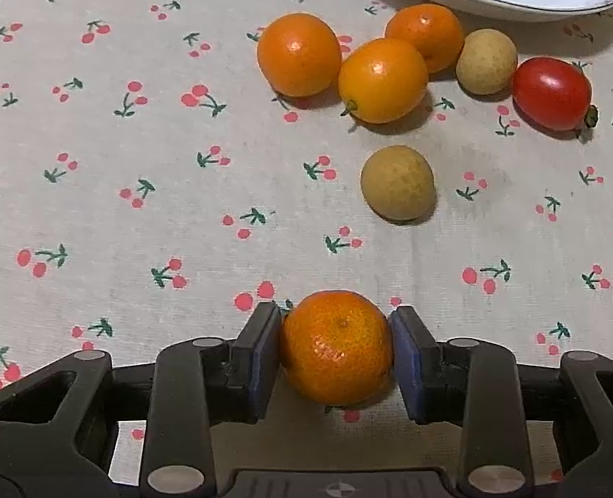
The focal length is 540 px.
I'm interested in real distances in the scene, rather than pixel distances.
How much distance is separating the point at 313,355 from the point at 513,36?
0.199 meters

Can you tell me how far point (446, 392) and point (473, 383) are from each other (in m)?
0.016

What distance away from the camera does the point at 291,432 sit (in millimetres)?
165

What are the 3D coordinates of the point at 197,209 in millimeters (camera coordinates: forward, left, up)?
(196, 40, 14)

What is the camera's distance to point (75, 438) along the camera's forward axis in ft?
0.234

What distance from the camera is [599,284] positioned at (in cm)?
19.4

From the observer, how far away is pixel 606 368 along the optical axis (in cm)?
9.0

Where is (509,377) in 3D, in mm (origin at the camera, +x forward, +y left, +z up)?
(92, -36, -24)

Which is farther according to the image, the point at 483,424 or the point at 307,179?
the point at 307,179

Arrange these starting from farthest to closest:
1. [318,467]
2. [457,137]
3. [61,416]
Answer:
[457,137] > [318,467] > [61,416]

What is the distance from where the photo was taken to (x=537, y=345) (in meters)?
0.183

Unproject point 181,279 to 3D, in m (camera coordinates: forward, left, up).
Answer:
(0.184, 0.043, -0.011)

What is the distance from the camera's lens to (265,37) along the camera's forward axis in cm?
20.4

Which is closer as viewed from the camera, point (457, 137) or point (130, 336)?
point (130, 336)

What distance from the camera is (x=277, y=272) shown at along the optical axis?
18.8 centimetres

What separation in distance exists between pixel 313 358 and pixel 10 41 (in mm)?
208

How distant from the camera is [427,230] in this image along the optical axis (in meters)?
0.199

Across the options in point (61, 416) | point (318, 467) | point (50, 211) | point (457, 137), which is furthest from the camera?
point (457, 137)

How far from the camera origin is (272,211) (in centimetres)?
19.8

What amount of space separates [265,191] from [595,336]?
0.451 feet

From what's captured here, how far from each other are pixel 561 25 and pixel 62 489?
0.306 metres

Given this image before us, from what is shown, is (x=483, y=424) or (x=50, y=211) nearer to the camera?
(x=483, y=424)

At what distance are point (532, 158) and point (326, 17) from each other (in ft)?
0.384
